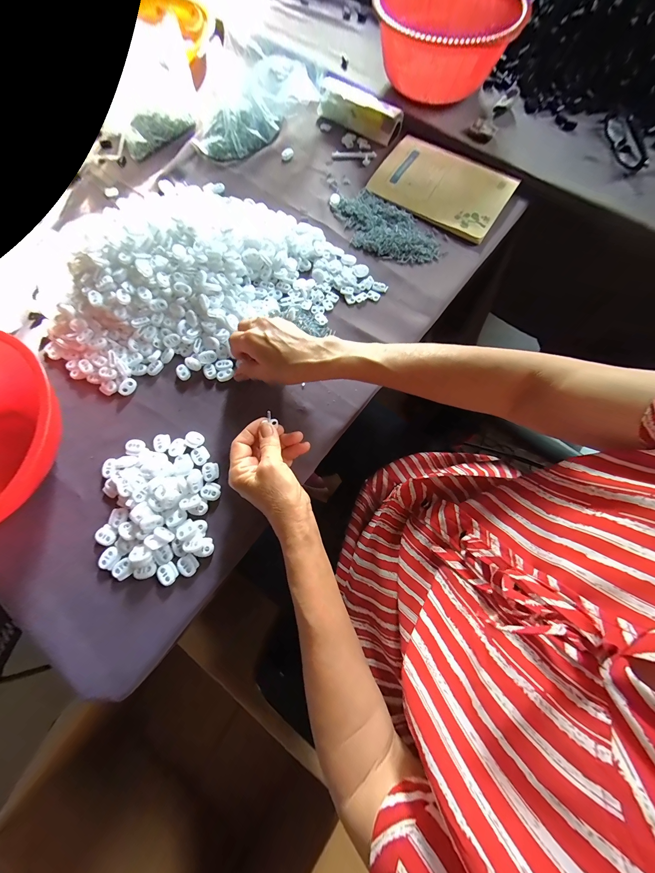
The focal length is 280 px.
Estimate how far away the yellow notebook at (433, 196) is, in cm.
44.8
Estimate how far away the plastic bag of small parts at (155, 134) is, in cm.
46.7
